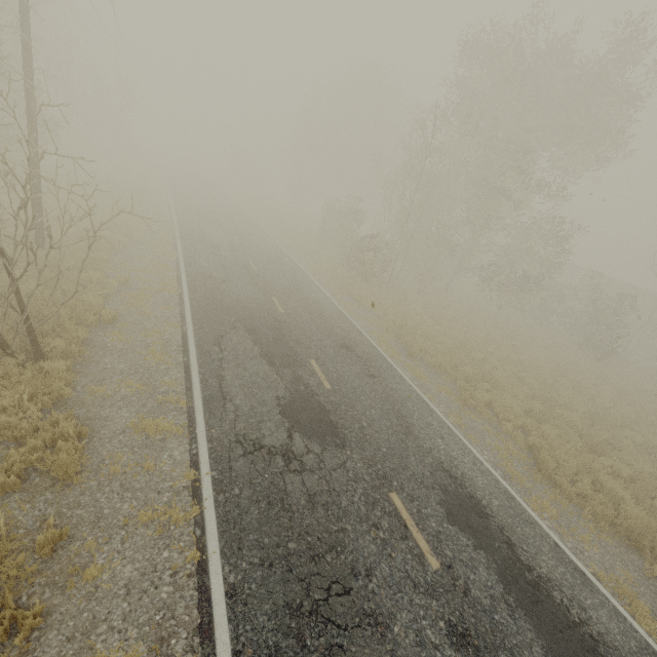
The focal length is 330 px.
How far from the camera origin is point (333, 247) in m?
30.0

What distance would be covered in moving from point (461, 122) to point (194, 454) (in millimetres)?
22589

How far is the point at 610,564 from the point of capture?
745 cm

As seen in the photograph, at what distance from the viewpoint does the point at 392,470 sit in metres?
7.55

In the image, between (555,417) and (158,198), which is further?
(158,198)

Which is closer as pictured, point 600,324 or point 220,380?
point 220,380

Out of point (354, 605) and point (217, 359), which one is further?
point (217, 359)

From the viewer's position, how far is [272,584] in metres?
4.87

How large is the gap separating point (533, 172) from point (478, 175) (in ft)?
19.2

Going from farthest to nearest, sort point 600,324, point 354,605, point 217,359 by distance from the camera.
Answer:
point 600,324 > point 217,359 > point 354,605

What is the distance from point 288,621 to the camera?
4531mm

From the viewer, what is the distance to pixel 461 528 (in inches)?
265

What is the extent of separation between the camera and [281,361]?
33.6ft

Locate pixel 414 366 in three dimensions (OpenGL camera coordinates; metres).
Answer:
(3.44, -1.55, -13.19)

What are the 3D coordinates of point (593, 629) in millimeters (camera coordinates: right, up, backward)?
(4632, -5259, -5734)

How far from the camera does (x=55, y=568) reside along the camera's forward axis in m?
4.45

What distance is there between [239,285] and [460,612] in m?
13.0

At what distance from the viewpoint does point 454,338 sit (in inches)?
727

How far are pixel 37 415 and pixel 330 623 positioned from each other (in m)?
6.44

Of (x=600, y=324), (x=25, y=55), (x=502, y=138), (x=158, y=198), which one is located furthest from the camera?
(x=158, y=198)

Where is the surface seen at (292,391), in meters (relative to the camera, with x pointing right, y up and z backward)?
(-1.00, -1.74, -9.05)
